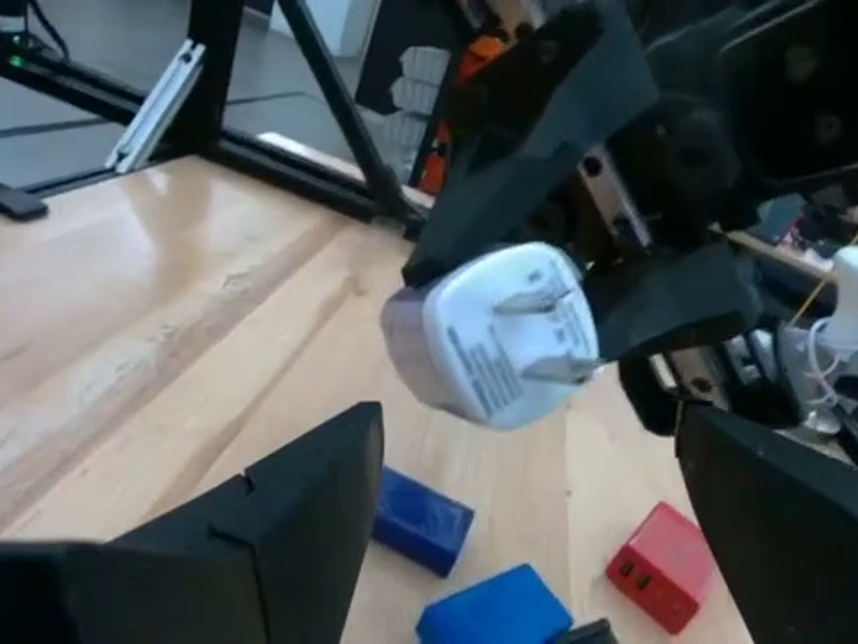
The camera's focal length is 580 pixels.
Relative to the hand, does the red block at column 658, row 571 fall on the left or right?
right
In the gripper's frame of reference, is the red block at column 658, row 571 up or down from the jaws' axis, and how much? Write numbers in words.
down by sixteen centimetres
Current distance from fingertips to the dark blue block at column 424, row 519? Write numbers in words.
eighteen centimetres
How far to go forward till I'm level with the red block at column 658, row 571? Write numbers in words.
thirteen centimetres
